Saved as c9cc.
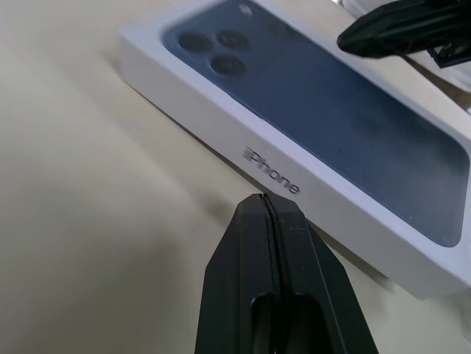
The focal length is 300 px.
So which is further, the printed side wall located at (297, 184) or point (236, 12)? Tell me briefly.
Looks like point (236, 12).
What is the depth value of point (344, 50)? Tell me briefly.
Maybe 0.179 meters.
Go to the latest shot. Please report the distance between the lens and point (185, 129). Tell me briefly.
I'd say 0.136 meters.
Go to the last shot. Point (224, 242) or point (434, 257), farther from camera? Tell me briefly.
Point (434, 257) is further.
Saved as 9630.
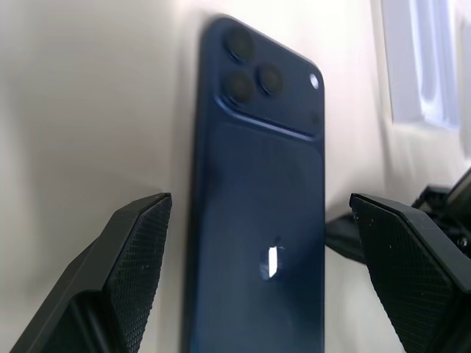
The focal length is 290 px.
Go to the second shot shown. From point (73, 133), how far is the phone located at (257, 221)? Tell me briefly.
It comes to 0.076 meters.
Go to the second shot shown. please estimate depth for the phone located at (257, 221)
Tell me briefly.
Its depth is about 0.123 meters.
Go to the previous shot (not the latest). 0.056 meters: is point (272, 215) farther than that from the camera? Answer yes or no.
Yes
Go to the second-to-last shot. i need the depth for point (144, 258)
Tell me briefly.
0.095 meters from the camera.
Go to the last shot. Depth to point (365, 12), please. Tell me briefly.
Roughly 0.212 meters.
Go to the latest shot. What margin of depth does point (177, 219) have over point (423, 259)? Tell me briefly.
Looks like 0.042 meters.
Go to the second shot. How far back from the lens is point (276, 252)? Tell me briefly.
0.129 meters or so.
